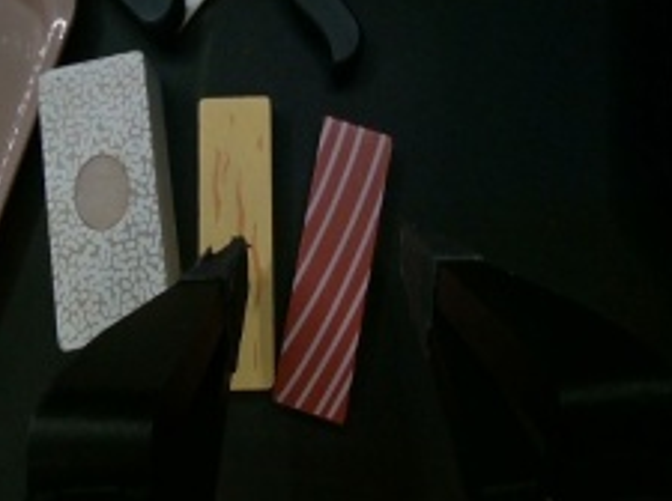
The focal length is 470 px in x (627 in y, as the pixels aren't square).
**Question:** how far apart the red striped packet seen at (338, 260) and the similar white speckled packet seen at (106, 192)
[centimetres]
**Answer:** 8.4cm

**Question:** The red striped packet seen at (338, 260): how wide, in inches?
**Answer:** 1.0in

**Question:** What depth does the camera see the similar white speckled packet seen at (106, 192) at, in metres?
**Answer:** 0.164m

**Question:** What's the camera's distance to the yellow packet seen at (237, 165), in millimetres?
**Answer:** 171mm

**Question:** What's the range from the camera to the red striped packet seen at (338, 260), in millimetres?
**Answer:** 170mm

